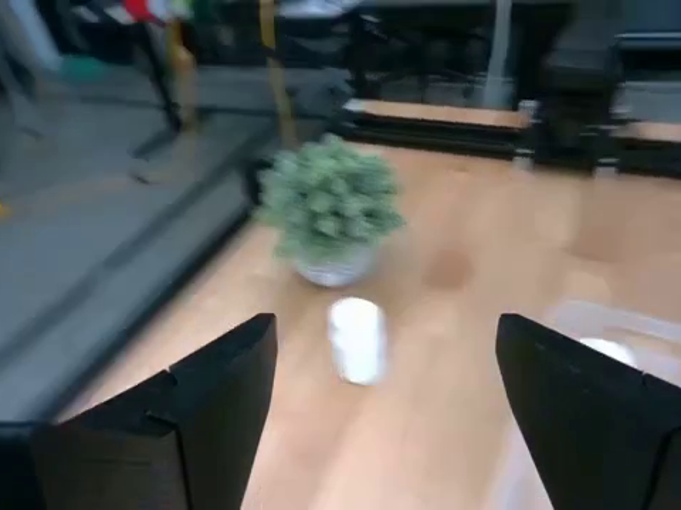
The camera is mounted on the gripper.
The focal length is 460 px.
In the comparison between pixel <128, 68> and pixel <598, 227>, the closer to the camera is pixel <598, 227>.
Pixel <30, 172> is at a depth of 3.1 m.
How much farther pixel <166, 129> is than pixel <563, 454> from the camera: 3.4 m.
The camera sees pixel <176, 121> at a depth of 3.5 m.
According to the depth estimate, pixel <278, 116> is 3.6 m from the camera.
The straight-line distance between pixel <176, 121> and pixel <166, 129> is 0.1 m.
